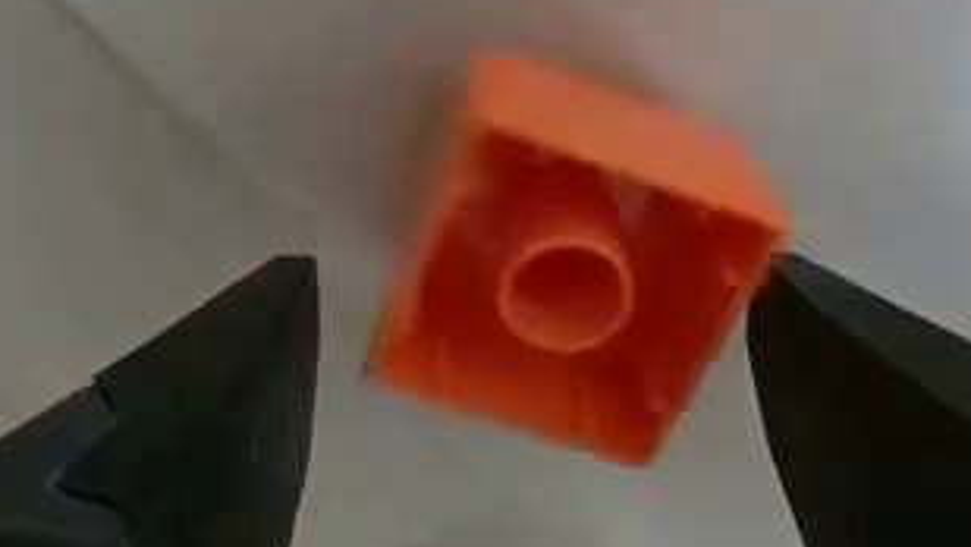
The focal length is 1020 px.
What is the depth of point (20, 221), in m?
0.122
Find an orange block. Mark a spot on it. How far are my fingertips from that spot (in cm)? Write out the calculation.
Where the fingertips would meet: pixel (526, 304), depth: about 10.9 cm
Orange block: pixel (601, 231), depth: about 9.6 cm
Forward = object depth - fingertip depth = 9.6 - 10.9 = -1.3 cm
Right of the fingertips: about 0.6 cm
Down from the fingertips: about -0.9 cm
Total distance = sqrt(forward^2 + right^2 + down^2) = sqrt((-1.3)^2 + 0.6^2 + (-0.9)^2) = 1.7 cm
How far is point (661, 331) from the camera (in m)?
0.102
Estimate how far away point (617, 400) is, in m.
0.104
